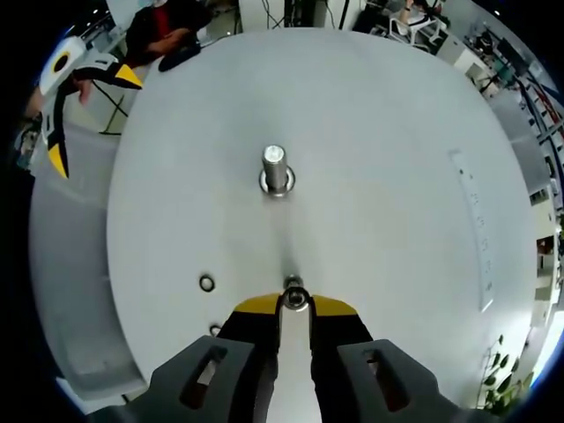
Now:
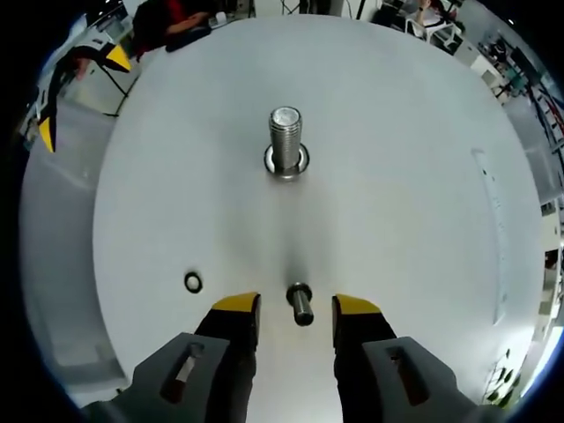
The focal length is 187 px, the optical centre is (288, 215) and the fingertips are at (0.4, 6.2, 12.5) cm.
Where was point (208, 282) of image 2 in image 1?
[219, 282]
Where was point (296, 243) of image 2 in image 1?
[289, 250]
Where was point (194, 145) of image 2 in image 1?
[196, 166]
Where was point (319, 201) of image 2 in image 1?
[306, 213]
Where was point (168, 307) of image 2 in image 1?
[185, 307]
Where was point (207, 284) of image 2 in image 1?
[219, 284]
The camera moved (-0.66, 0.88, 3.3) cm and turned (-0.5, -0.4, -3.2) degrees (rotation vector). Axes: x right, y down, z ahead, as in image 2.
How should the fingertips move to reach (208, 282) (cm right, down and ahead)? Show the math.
In image 1: (219, 282)
Lens distortion: too large to triangulate
Estimated depth ≈ 14.5 cm
Right of the camera ≈ -7.0 cm
Down from the camera ≈ 5.8 cm
Offset = (right, down, depth) - fingertips = (-7.0, 5.8, 14.5) - (0.4, 6.2, 12.5) = (-7.4, -0.4, 2.0) cm
Would closing now pinch that exact spot? no
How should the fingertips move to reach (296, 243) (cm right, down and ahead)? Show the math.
In image 1: (289, 250)
Lens distortion: small
Corrected for the turn = (289, 250) rotated by (0.5, 0.4, 3.2) degrees = (288, 248)
Disparity in x = 288 - 296 = -8 px, too small to triangulate
Estimated depth ≈ 15.1 cm
Right of the camera = (x - centre x) · depth / focal length = (296 - 288) · 15.1 / 187 = 0.6 cm
Down from the camera = (y - centre y) · depth / focal length = (243 - 215) · 15.1 / 187 = 2.3 cm
Offset = (right, down, depth) - fingertips = (0.6, 2.3, 15.1) - (0.4, 6.2, 12.5) = (0.2, -3.9, 2.6) cm
Would closing now pinch that exact spot? no
